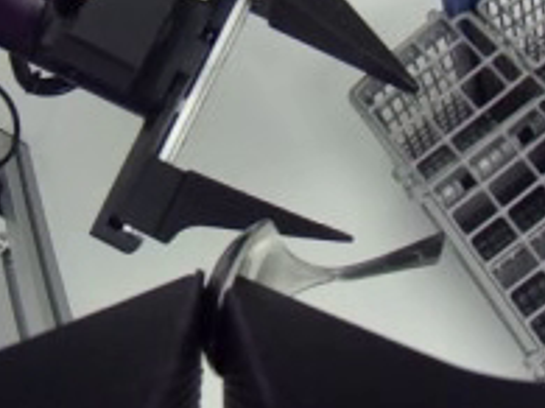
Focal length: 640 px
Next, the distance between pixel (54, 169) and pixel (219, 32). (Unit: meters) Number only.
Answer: 0.318
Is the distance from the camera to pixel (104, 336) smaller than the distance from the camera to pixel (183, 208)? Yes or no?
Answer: yes
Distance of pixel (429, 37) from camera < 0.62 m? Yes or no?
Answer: yes
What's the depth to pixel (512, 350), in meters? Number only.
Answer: 0.341
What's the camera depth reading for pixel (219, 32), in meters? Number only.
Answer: 0.262
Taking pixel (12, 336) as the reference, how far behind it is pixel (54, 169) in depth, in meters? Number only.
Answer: 0.099
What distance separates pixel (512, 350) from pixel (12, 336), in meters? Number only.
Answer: 0.336
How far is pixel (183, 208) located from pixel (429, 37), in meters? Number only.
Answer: 0.143
